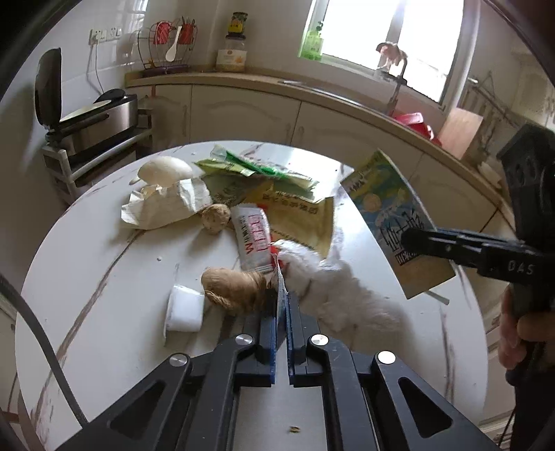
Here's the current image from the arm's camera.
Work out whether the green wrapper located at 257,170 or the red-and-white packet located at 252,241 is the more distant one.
the green wrapper

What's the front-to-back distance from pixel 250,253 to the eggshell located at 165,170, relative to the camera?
0.035 m

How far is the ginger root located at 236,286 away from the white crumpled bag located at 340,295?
0.094 m

